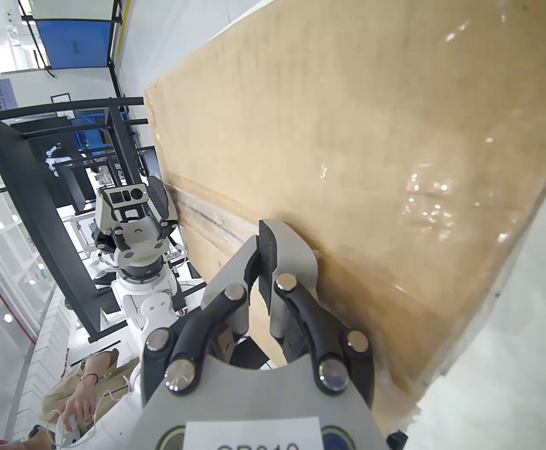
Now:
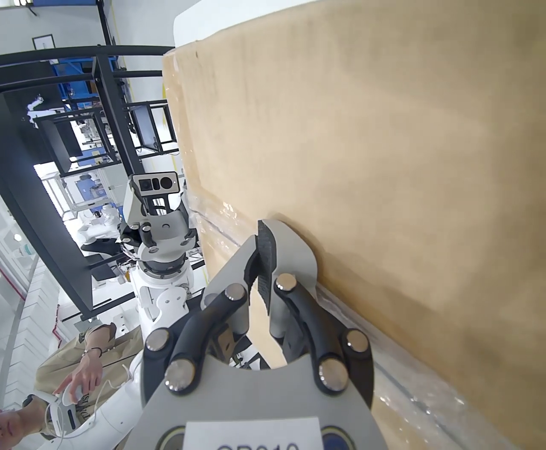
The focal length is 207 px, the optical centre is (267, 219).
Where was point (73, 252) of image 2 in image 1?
[86, 282]
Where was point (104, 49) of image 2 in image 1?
[115, 101]
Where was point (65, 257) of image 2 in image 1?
[79, 285]
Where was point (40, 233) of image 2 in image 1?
[56, 258]
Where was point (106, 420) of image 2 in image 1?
[105, 430]
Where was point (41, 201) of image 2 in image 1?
[58, 232]
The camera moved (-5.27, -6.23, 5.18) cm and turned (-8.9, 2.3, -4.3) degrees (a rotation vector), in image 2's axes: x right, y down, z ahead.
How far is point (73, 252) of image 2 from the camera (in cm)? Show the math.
Match in image 1: (86, 282)
Lens distortion: too large to triangulate
Depth by eye ≈ 76.1 cm
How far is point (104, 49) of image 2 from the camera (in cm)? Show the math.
Match in image 1: (115, 101)
Lens distortion: too large to triangulate
Depth by eye ≈ 48.1 cm
